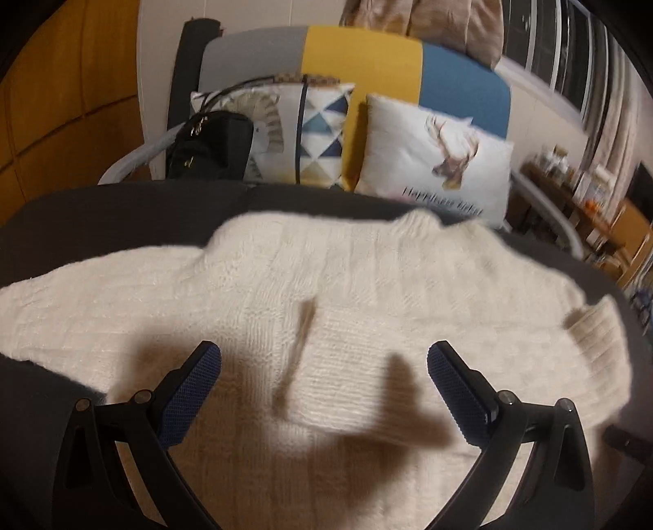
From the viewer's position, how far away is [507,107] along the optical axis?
585 millimetres

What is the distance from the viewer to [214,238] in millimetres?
189

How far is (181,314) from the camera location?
153mm

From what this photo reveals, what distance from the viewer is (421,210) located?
0.26m

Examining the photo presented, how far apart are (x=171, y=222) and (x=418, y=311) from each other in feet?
0.89

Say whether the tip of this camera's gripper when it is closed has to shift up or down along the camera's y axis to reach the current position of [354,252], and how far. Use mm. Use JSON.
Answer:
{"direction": "up", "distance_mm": 52}

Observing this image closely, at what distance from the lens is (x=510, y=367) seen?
146 mm

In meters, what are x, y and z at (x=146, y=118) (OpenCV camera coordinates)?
(-0.952, -0.839, 0.918)

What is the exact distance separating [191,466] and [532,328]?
11.13 inches

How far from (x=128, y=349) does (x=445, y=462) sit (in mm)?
212

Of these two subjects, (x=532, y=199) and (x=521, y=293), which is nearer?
(x=521, y=293)

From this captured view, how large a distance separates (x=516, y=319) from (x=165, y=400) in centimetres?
25.7

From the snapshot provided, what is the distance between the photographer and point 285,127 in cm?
59.5

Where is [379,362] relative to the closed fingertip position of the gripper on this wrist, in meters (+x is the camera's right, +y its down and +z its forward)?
(0.035, 0.020, 0.013)

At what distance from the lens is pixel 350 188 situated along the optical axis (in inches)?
29.57

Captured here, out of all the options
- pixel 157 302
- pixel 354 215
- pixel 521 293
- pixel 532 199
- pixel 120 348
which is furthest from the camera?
pixel 532 199

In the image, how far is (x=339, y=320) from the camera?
164 millimetres

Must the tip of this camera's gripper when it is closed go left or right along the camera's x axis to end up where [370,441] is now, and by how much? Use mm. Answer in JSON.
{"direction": "right", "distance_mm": 26}

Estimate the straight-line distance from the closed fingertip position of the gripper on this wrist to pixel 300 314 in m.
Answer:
0.04

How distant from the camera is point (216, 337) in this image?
0.14 meters

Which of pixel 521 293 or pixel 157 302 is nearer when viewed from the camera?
pixel 157 302

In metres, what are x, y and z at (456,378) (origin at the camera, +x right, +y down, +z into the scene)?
(0.050, 0.039, 0.077)

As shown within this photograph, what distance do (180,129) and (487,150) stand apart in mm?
961

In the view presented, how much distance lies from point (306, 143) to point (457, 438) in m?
0.69

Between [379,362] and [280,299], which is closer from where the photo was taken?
[379,362]

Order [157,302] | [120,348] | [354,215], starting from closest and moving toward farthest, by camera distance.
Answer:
[120,348] → [157,302] → [354,215]

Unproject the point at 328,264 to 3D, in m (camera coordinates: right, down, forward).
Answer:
(0.005, -0.007, 0.198)
